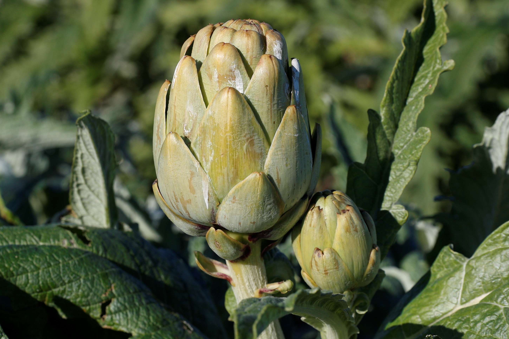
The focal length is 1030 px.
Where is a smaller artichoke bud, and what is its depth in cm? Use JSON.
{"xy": [336, 244], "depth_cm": 44.3}
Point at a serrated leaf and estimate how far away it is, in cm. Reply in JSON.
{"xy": [94, 280], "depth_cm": 48.9}
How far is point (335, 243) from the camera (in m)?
0.443
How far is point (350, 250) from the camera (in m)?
0.443
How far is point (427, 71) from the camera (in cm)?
51.0
